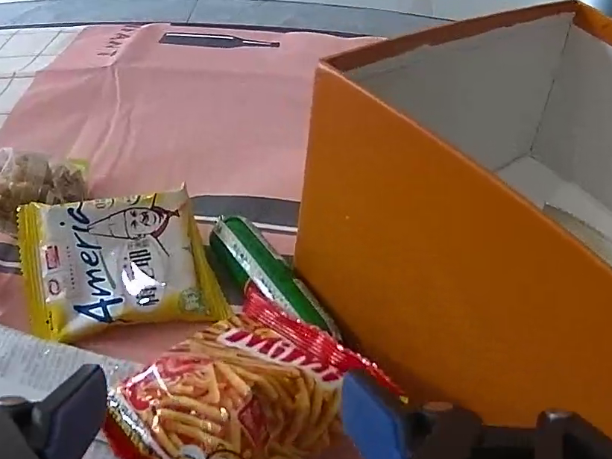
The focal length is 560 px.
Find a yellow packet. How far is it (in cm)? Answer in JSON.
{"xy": [115, 265], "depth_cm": 24.4}
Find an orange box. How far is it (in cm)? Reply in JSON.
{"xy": [518, 310], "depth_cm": 14.2}
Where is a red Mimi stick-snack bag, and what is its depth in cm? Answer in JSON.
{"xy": [242, 414], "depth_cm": 16.0}
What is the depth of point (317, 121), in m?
0.193
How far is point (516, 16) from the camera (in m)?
0.236
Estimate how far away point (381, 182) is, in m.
0.175
